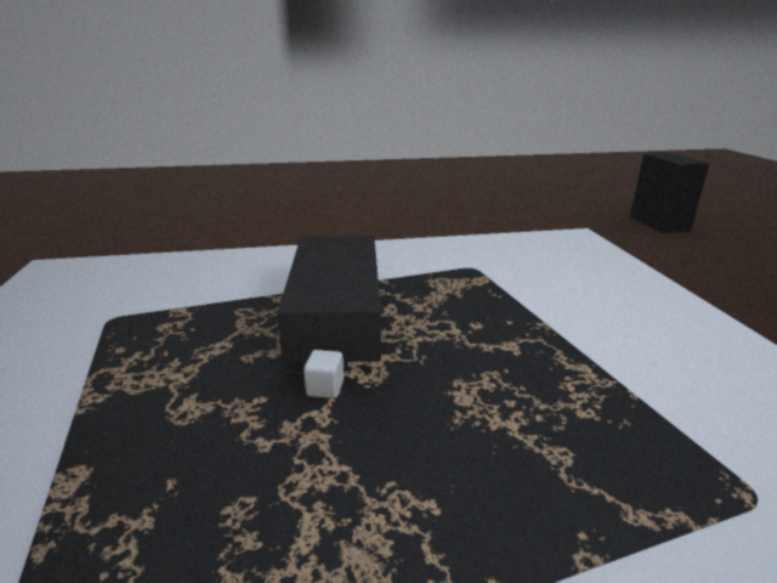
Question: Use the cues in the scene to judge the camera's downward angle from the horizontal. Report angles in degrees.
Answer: roughly 26 deg

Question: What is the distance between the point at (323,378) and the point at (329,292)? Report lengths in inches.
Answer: roughly 3.4 inches

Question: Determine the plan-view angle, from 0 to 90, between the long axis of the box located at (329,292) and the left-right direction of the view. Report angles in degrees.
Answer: roughly 87 deg

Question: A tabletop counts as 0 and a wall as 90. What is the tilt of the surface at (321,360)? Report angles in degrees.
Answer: roughly 1 deg

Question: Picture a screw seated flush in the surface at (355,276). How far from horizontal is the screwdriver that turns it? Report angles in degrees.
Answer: roughly 90 deg

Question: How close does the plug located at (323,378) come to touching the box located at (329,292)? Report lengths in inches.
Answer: roughly 0.7 inches

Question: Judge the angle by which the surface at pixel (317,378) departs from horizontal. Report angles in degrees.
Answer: roughly 89 deg

